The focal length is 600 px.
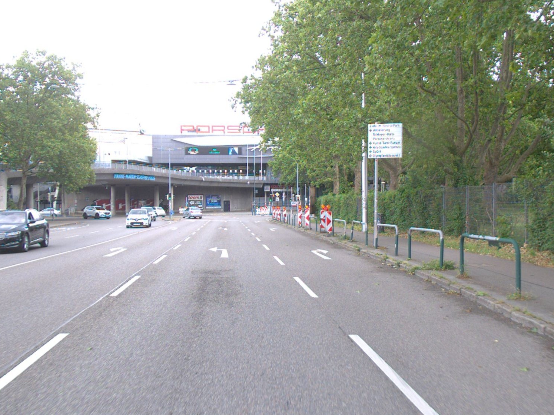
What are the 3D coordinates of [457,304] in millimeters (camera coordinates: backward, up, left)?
(-9713, -1515, -2941)

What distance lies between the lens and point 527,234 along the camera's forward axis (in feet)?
59.1

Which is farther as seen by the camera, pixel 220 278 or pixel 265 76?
pixel 265 76

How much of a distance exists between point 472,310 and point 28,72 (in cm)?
5735

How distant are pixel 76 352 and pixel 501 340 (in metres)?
4.83

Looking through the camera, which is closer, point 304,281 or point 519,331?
point 519,331

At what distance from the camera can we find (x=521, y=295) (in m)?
9.56

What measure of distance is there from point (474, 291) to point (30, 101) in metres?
55.4

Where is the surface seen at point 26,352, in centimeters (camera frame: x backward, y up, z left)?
(-620, -143, 259)

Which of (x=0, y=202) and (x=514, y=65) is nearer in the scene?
(x=514, y=65)

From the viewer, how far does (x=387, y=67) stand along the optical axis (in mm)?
14385

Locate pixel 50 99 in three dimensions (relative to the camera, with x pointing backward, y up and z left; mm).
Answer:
(-62937, 10731, 23700)

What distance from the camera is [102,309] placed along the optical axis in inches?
345

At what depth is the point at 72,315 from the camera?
8246mm

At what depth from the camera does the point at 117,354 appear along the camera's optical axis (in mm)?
6251

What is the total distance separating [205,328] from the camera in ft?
24.6

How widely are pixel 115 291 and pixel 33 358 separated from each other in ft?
15.0

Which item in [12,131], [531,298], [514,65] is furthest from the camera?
[12,131]

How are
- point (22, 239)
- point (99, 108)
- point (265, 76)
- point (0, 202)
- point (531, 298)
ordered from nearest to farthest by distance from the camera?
point (531, 298) < point (22, 239) < point (265, 76) < point (0, 202) < point (99, 108)

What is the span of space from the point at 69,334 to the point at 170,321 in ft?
4.43

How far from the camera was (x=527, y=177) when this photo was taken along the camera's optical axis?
18418 mm

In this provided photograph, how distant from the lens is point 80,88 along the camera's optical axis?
5951 cm

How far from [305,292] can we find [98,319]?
4065 millimetres
